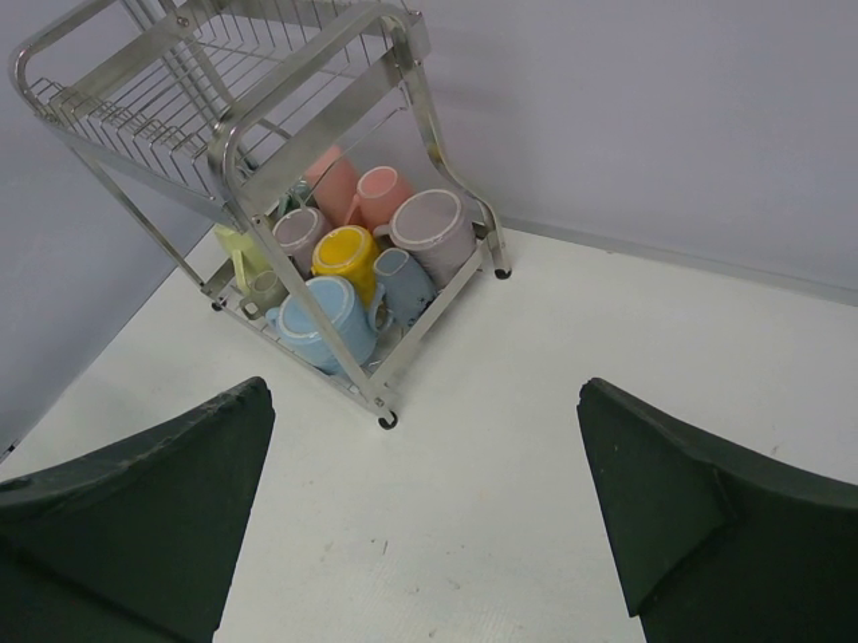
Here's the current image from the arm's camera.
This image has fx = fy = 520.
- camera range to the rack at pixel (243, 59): 0.680 m
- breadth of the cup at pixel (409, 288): 0.058 m
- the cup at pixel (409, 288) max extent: 0.084 m
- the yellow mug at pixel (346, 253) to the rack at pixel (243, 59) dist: 0.298 m
